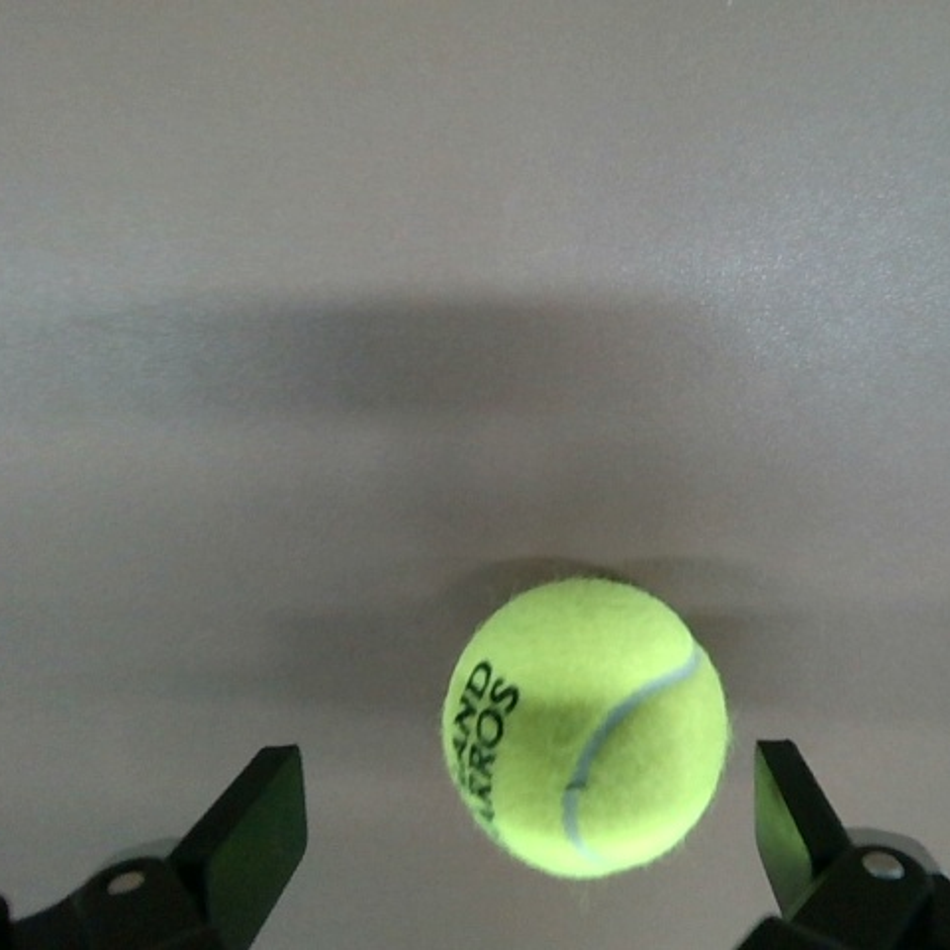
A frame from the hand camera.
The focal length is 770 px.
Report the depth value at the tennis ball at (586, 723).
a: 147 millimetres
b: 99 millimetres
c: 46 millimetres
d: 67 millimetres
a: 147 millimetres

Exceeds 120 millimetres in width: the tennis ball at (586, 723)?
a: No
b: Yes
a: No

